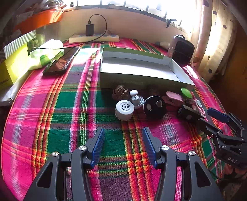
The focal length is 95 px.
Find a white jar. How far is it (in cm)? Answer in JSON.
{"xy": [124, 110], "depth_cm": 13.5}
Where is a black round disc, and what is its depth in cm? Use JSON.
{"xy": [154, 107], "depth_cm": 15.1}
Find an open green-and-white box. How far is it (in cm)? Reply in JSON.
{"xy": [139, 68], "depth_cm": 25.1}
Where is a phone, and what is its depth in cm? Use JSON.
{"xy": [61, 62], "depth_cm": 21.9}
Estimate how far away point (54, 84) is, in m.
0.165
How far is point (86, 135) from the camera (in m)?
0.120
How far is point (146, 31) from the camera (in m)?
0.469
